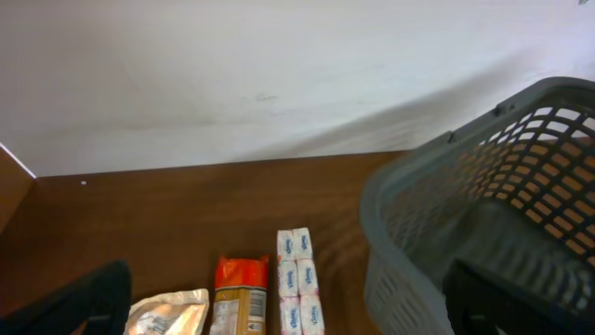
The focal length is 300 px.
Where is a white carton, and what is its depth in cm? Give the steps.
Pixel: (307, 268)
Edges: (306, 259), (308, 294)
Apparent size = sqrt((308 - 306)**2 + (294 - 259)**2) = 35 px
True size ~ 4.9 cm
Depth = focal length * true size / apparent size = 300 * 4.9 / 35 = 42.0 cm
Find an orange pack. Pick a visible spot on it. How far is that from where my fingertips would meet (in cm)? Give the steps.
Where the fingertips would meet: at (295, 275), depth ~ 9.5 cm
Orange pack: at (243, 274), depth ~ 48.7 cm
Ahead = object depth - fingertip depth = 48.7 - 9.5 = 39.2 cm
Right of the fingertips ~ -8.9 cm
Down from the fingertips ~ 13.7 cm
Straight-line distance = sqrt(ahead**2 + right**2 + down**2) = sqrt(39.2**2 + (-8.9)**2 + 13.7**2) = 42.5 cm
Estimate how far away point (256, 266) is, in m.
0.500
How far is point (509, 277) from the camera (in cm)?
49.9
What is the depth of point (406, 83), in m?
0.576
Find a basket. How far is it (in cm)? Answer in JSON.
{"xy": [515, 158], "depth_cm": 55.0}
